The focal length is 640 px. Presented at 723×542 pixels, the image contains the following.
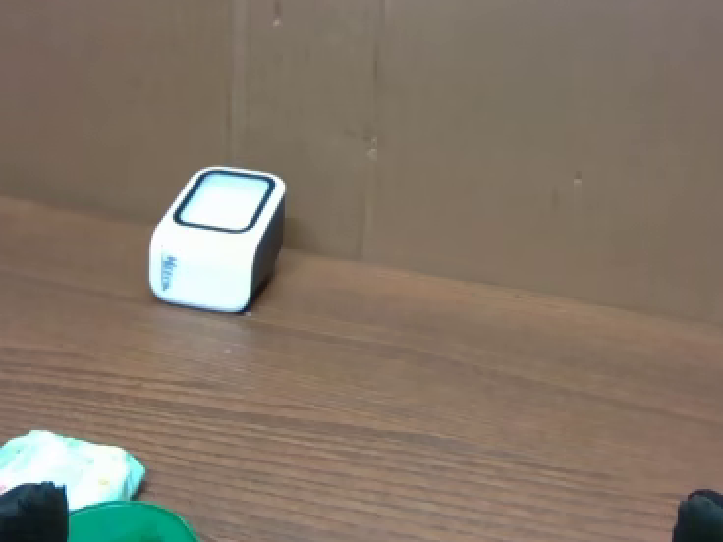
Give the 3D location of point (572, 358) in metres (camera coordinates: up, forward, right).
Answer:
(-0.070, 0.507, 0.170)

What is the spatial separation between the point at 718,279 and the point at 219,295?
438 millimetres

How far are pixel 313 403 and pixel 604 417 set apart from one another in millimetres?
201

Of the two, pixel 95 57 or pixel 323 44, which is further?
pixel 95 57

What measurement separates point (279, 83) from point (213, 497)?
40.6 cm

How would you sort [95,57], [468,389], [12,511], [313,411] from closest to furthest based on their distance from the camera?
[12,511] < [313,411] < [468,389] < [95,57]

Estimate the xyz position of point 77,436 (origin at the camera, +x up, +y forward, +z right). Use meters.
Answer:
(-0.099, 0.377, -0.168)

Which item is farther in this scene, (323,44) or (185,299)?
(323,44)

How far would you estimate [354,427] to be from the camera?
40.7 cm

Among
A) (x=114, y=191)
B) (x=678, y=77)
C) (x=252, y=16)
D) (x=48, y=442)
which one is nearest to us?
(x=48, y=442)

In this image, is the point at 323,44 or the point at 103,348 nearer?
the point at 103,348

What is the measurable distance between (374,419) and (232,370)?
0.112 meters

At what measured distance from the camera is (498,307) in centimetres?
58.0

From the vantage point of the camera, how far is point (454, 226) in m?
0.616

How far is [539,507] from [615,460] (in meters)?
0.075

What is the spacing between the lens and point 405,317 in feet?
1.805

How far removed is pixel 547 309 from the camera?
1.915ft

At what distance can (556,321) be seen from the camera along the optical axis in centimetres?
56.4

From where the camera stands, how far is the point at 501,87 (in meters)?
0.554

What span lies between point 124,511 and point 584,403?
0.332 m

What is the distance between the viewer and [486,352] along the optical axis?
0.503 m

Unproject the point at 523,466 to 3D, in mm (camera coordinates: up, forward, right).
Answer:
(-119, 382, 99)

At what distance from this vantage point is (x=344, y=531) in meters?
0.327
